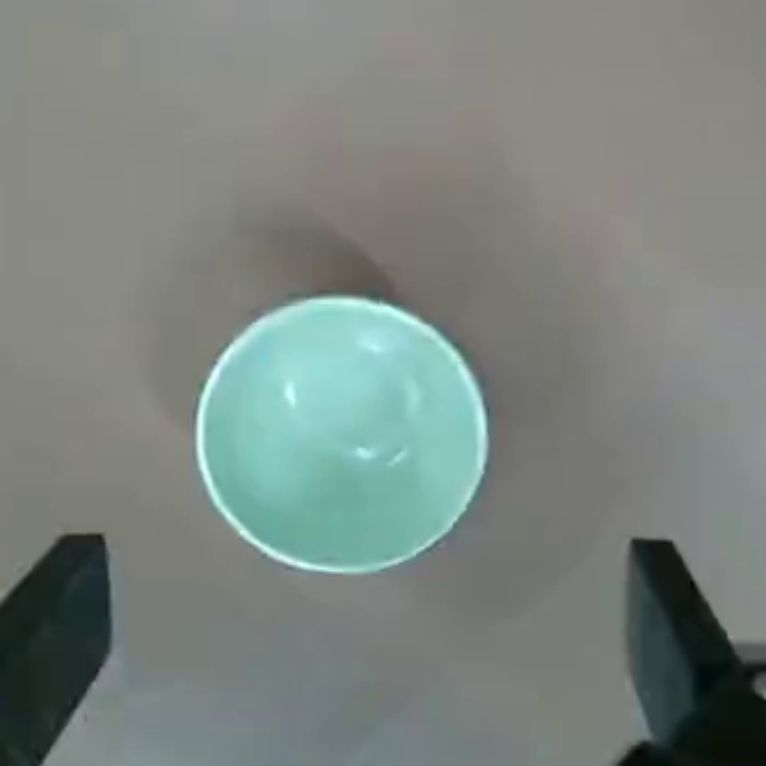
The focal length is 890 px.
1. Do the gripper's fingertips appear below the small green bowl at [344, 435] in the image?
Yes.
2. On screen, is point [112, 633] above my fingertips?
No.
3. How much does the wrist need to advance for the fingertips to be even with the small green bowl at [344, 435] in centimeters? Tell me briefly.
Approximately 25.6 cm.
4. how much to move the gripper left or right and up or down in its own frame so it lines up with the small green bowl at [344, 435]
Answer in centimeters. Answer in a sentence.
Move 3.2 cm to the left and 6.3 cm down.
